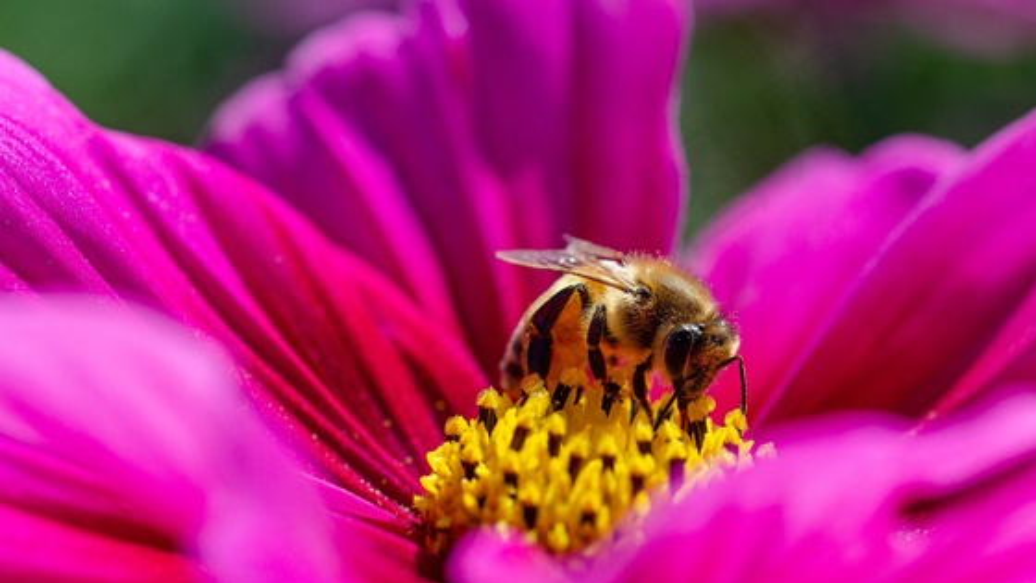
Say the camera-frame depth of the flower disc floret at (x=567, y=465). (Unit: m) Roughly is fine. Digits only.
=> 0.13
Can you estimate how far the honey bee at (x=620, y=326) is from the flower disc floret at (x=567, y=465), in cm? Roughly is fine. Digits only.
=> 1
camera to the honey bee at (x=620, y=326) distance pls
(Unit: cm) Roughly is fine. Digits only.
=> 14
